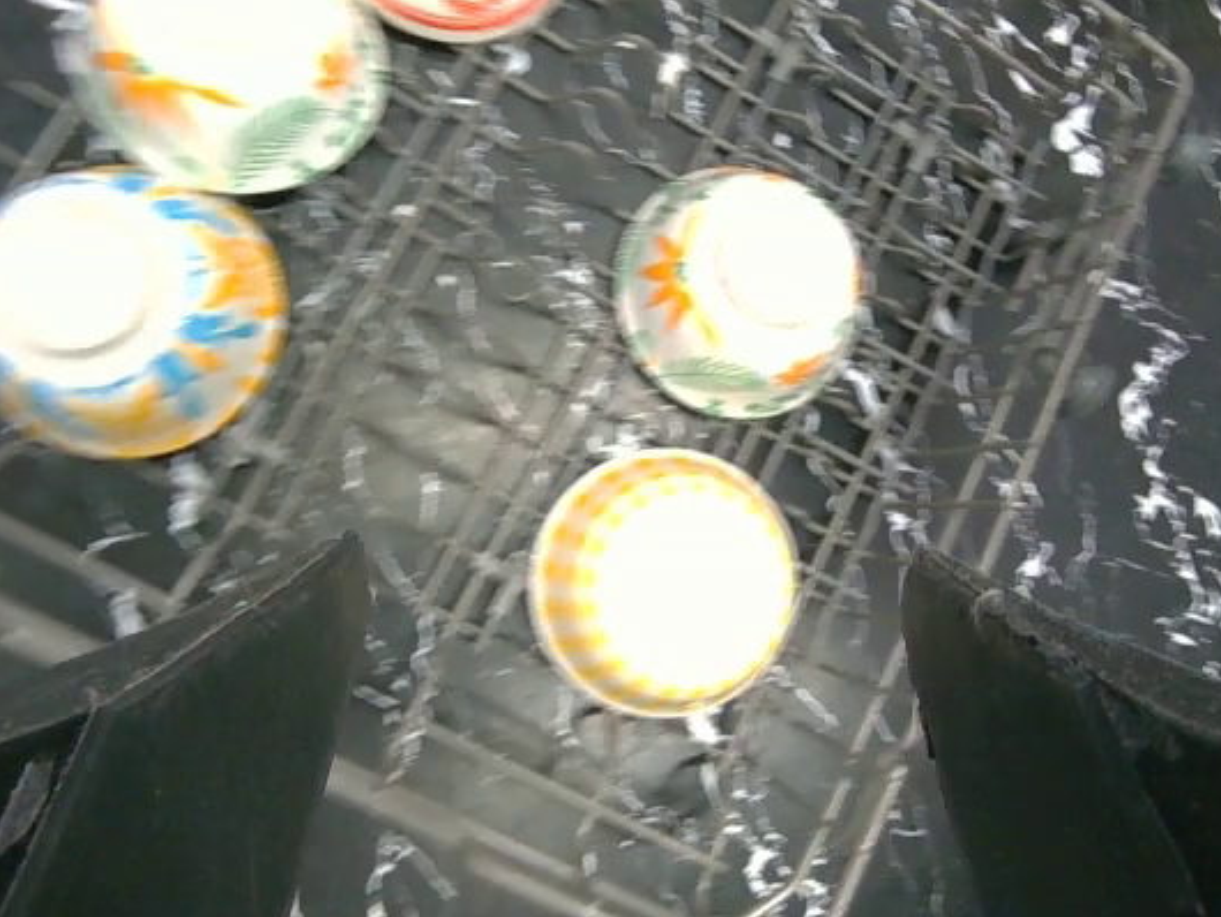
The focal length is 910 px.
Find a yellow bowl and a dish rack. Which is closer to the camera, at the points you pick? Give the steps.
Yellow bowl: at (662, 588), depth ≈ 35.9 cm
Dish rack: at (984, 116), depth ≈ 47.9 cm
Compare the depths: 35.9 < 47.9
Closer: yellow bowl
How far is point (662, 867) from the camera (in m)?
0.419
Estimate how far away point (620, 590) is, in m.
0.359
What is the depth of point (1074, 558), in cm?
47.7
